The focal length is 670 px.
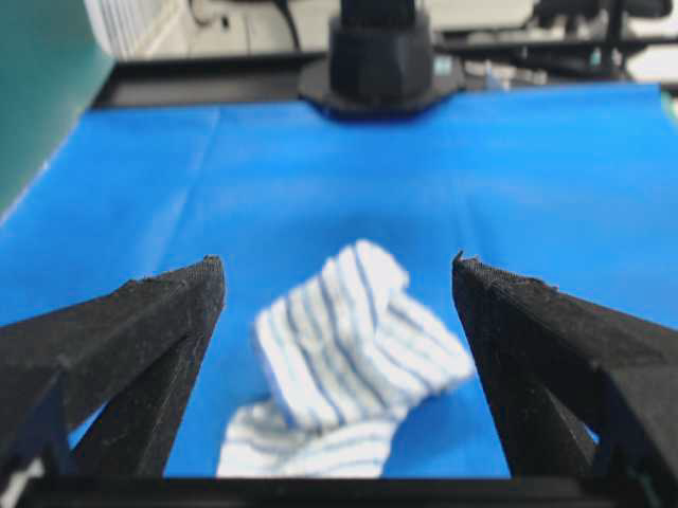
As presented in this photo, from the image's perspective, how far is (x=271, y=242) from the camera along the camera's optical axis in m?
0.586

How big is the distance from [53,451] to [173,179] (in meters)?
0.625

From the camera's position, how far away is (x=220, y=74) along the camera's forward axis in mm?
958

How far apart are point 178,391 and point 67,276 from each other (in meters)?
0.466

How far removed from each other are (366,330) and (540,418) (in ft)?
0.957

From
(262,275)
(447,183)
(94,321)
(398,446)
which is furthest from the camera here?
(447,183)

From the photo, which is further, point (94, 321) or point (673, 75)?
point (673, 75)

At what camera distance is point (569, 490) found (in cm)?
8.7

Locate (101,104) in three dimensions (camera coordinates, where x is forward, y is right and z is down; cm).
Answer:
(89.1, -29.9, -19.3)

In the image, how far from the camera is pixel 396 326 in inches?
16.65

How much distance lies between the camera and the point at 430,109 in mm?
790

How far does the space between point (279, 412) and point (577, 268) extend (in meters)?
0.267

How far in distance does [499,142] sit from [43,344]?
66.1 centimetres

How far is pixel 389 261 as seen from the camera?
43.6 cm

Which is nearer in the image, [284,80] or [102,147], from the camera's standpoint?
[102,147]

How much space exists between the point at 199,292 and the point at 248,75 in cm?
84.3

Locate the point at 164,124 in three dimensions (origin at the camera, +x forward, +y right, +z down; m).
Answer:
(0.808, -0.194, -0.151)

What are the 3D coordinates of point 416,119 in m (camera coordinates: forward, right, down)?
(0.770, 0.103, -0.149)

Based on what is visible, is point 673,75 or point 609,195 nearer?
point 609,195

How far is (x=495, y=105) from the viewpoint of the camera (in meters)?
0.788

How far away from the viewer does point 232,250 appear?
0.581m

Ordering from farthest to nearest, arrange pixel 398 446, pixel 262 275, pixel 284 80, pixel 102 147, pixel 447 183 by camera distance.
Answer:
pixel 284 80 → pixel 102 147 → pixel 447 183 → pixel 262 275 → pixel 398 446

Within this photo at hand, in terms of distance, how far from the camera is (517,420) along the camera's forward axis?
12.9cm
